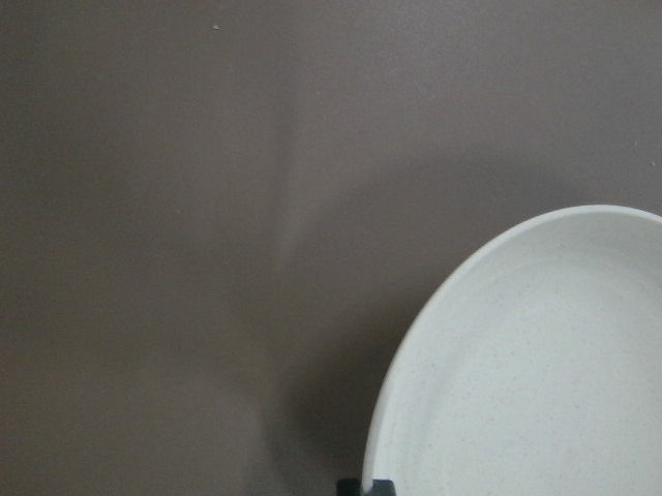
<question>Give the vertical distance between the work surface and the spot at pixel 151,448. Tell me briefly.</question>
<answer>Its height is 0.0 inches.</answer>
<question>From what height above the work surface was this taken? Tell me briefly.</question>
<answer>The camera is at 7.9 inches.</answer>
